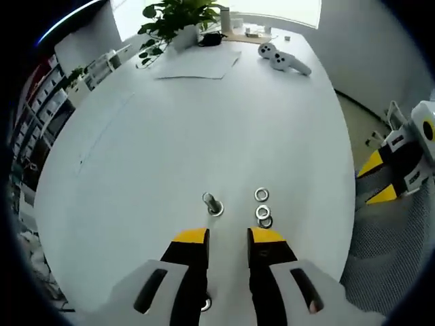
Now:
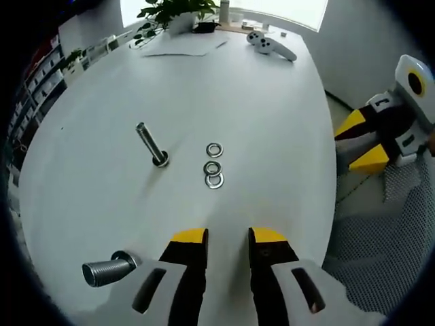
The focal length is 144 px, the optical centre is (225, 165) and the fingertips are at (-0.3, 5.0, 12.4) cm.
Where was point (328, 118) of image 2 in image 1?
[345, 131]
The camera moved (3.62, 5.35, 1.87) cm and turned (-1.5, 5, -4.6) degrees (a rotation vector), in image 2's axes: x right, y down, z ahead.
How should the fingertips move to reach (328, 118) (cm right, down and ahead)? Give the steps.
In image 1: (345, 131)
Lens distortion: too large to triangulate
Estimated depth ≈ 20.8 cm
Right of the camera ≈ 19.2 cm
Down from the camera ≈ -8.8 cm
From the fingertips = (right, down, depth) - fingertips = (19.2, -8.8, 20.8) - (-0.3, 5.0, 12.4) = (19.5, -13.8, 8.4) cm
Would closing now pinch that exact spot? no
